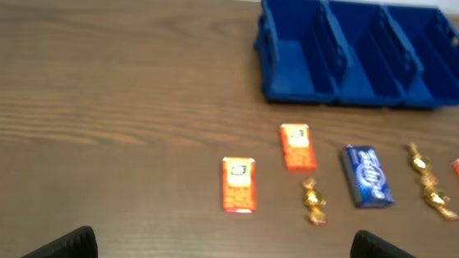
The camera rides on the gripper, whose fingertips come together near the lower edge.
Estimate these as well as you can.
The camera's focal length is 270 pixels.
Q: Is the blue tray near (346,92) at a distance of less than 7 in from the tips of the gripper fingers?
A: no
